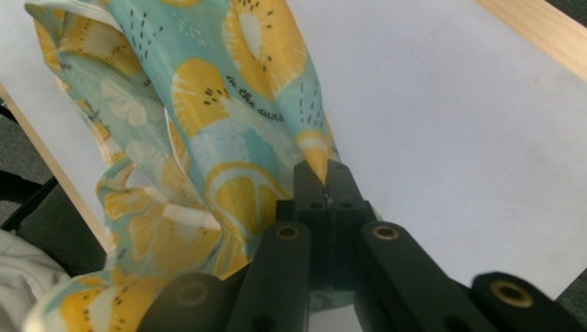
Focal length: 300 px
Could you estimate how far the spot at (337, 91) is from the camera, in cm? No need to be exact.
Depth: 35 cm.
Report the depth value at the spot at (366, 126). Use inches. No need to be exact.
Around 13 in.
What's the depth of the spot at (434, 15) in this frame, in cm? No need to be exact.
I'd estimate 35 cm.
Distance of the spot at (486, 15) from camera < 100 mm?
no
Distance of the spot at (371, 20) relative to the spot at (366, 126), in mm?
134 mm
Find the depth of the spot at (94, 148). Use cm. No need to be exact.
It's about 38 cm away.
